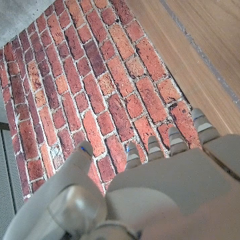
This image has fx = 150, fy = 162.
Along the viewing direction, how far away is the spot at (0, 201)? 1284 mm.
Is the brick wall @ (115, 87) less than 1000 mm from the camera? Yes.
Is the spot at (73, 129) more remote from the camera than the spot at (19, 27)? No.
